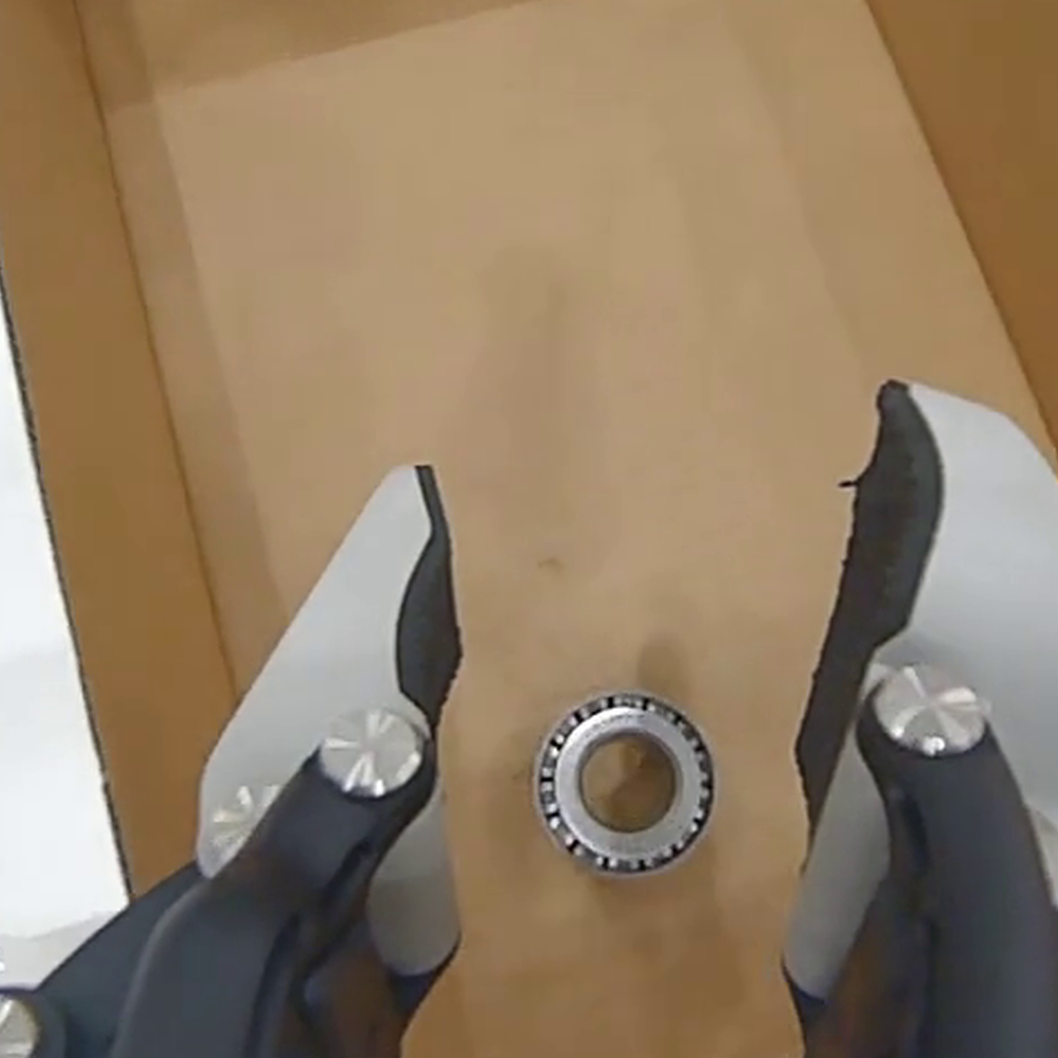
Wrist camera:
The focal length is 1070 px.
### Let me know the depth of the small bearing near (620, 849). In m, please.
Roughly 0.211 meters from the viewpoint.

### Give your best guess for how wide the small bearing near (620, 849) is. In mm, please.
I'd put it at 36 millimeters.

